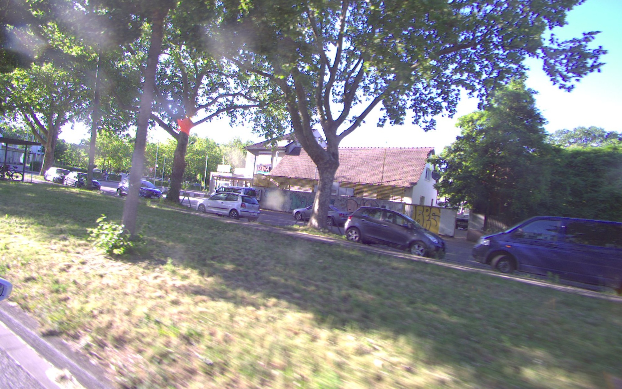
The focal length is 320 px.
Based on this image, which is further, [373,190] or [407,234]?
[373,190]

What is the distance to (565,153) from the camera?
62.7 ft

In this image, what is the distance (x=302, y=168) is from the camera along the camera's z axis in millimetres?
33073

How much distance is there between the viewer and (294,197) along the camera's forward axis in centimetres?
2931

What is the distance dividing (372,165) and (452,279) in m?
23.4

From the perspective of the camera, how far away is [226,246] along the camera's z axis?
25.3 feet

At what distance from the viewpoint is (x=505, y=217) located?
18676 mm

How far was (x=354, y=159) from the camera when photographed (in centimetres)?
3088

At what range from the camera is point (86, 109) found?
30.5 meters

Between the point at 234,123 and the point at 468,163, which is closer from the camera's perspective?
the point at 468,163

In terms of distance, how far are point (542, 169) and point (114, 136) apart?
3402 cm

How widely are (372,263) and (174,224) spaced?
6.46 metres

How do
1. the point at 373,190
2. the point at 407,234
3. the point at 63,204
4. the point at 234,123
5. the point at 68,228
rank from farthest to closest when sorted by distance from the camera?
the point at 373,190
the point at 234,123
the point at 63,204
the point at 407,234
the point at 68,228

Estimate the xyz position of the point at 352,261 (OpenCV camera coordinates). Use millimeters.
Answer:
(935, 1304, 7471)

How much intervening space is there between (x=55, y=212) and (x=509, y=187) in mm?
23176

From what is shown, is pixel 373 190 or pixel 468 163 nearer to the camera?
pixel 468 163

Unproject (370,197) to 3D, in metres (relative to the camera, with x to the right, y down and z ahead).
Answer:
(4.58, -0.41, 25.28)

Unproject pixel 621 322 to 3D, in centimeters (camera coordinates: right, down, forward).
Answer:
(450, 167, 466)

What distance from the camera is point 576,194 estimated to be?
19224mm

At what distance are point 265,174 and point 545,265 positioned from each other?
3163 centimetres

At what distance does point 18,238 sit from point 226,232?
4747 millimetres

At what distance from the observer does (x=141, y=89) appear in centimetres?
539

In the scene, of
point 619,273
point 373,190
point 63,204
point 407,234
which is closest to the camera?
point 619,273
